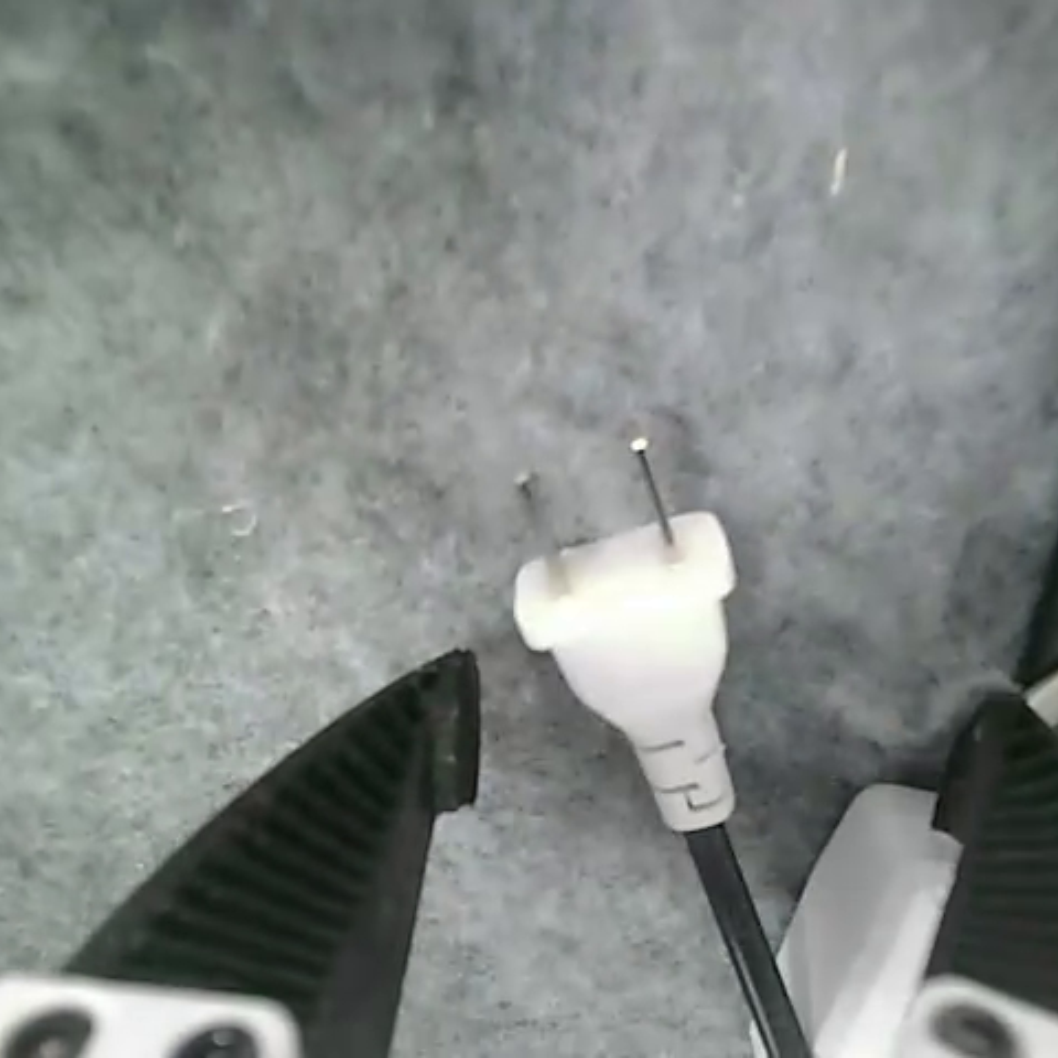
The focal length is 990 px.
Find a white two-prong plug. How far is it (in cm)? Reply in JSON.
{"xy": [624, 607], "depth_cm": 10.6}
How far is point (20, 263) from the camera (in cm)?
10.2
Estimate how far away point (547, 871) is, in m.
0.14
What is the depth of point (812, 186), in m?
0.10
